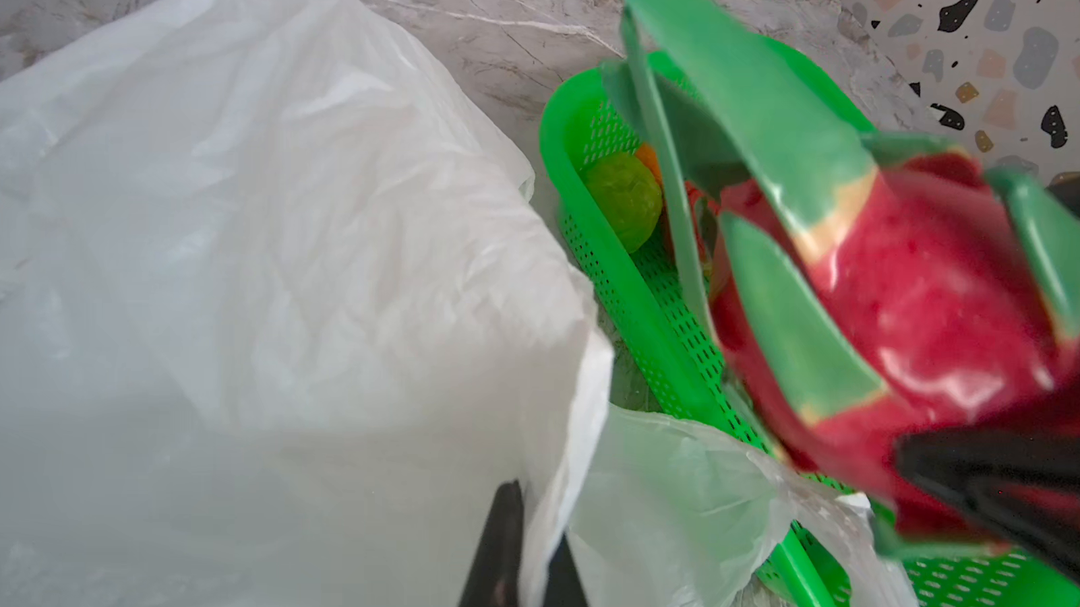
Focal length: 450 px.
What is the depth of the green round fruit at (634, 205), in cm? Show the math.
Physical span ~ 6.0 cm
Opposite edges: (604, 157), (651, 232)
Apparent span = sqrt((651 - 604)**2 + (232 - 157)**2) = 89 px
Distance = focal length * physical span / apparent span = 450 * 6.0 / 89 = 30.3 cm
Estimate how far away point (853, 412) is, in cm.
11.4
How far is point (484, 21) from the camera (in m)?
0.456
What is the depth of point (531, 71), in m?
0.441
